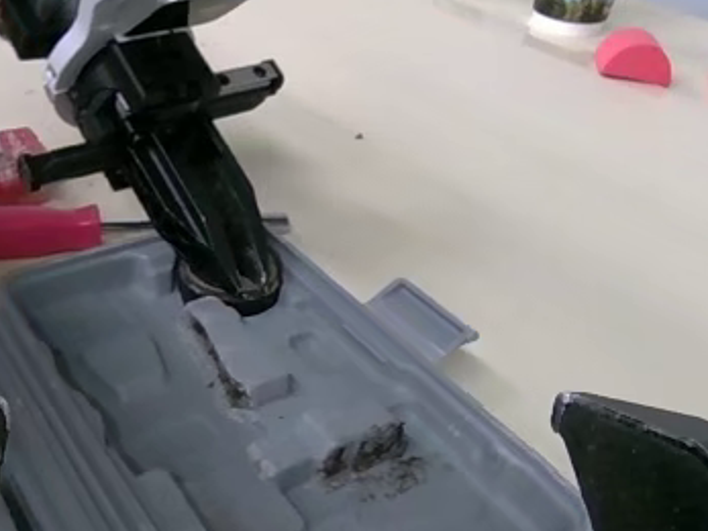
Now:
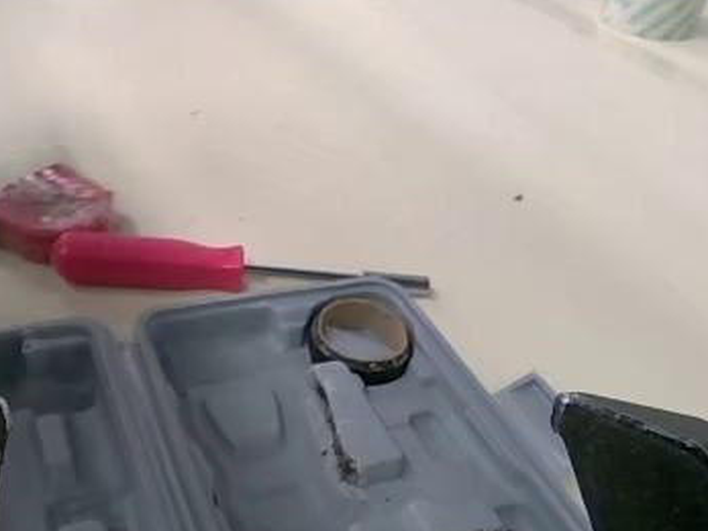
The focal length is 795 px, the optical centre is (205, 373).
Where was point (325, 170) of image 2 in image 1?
hidden
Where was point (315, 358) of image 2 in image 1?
[186, 298]
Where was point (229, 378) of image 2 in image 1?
[103, 329]
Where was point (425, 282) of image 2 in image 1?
[284, 218]
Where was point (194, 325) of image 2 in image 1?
[59, 282]
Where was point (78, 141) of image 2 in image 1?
out of view
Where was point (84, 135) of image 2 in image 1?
out of view
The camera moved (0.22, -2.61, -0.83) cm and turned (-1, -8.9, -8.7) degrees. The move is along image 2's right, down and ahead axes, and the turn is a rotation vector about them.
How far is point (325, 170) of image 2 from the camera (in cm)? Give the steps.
In image 1: hidden, so can't triangulate
Estimated depth ≈ 44.6 cm
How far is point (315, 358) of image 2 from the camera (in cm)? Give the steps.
In image 1: (186, 298)
Lens distortion: small
Corrected for the turn = (186, 298) rotated by (1, 8.9, 8.7) degrees = (323, 291)
Shift in y = 291 − 358 = -67 px
Pixels from centre = 291 − 373 = -82 px
Depth = (focal length × move down − pixels from centre × move ahead) / shift = (795 × (-2.61) − (-82) × (-0.83)) / (-67) = (-2074.95 − 68.06) / (-67) = -2143.01 / (-67) = 32.0 cm
